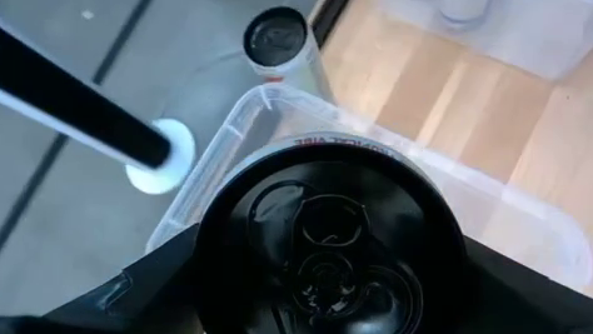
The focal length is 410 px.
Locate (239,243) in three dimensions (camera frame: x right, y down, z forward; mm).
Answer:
(-13, 17, 89)

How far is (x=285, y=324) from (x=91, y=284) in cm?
149.3

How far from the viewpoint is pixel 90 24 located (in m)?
1.763

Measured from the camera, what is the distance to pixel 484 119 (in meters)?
0.423

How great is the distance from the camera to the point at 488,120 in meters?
0.422

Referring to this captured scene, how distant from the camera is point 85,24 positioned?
5.805ft

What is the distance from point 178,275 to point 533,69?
1.474 ft

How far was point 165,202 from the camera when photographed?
53.88 inches

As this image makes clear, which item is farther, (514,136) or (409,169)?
(514,136)

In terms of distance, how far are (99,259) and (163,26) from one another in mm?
961

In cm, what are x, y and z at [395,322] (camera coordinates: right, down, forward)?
(2.1, 3.3, 8.7)

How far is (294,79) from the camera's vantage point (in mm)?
334

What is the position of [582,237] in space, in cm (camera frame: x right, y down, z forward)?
(16.6, 4.1, 24.6)

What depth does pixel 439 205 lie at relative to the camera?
0.283 feet

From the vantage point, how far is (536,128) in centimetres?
40.9

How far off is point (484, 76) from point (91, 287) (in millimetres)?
1381

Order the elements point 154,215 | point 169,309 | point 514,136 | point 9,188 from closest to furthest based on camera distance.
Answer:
point 169,309, point 514,136, point 154,215, point 9,188

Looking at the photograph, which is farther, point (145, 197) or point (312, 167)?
point (145, 197)

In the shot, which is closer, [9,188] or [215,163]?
[215,163]

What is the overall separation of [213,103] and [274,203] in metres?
1.408

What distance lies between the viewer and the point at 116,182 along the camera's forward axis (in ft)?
4.736

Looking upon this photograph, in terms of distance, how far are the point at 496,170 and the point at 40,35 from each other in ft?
6.851

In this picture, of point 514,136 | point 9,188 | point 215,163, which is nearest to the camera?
point 215,163
